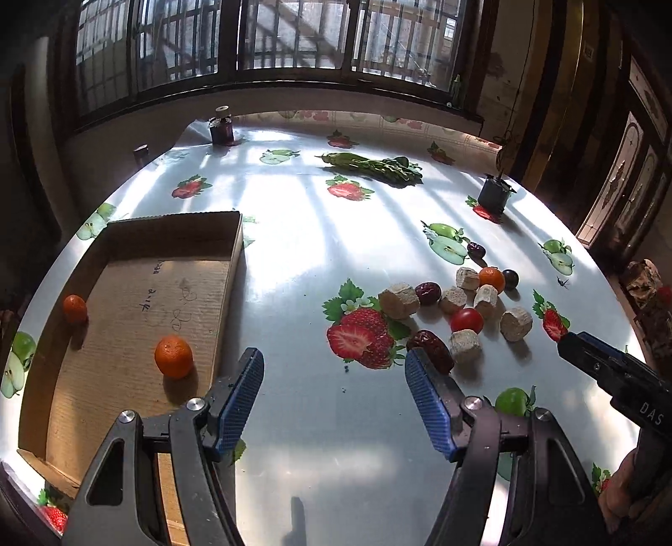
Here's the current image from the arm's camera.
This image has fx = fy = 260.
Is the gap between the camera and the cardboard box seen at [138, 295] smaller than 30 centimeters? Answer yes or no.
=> Yes
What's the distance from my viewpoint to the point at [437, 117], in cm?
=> 105.3 centimeters
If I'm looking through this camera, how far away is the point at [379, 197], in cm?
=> 38.3 centimeters
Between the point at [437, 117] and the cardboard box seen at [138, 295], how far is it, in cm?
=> 141.2 centimeters
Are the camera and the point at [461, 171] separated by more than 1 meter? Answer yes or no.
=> No
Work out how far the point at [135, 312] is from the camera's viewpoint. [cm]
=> 19.6 centimeters
